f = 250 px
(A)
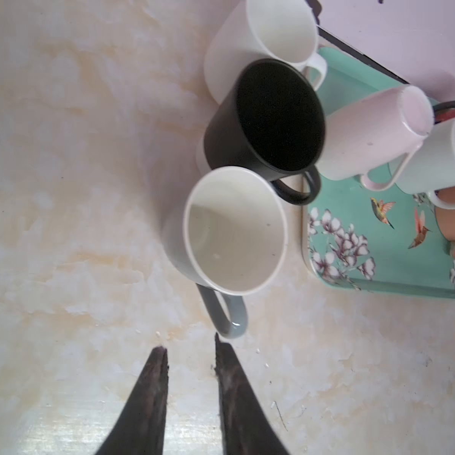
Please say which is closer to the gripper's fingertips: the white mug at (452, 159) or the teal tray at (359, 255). the teal tray
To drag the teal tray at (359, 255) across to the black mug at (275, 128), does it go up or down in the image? up
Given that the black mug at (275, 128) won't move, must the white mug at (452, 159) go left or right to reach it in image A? left
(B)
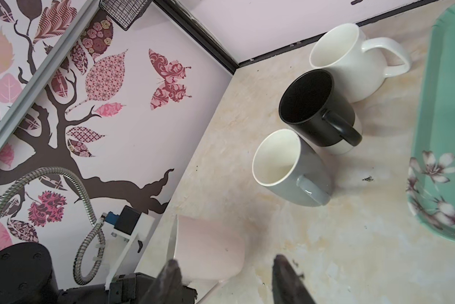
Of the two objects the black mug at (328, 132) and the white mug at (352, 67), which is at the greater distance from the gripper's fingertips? the white mug
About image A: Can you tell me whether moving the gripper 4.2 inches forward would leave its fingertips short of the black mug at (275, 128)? yes
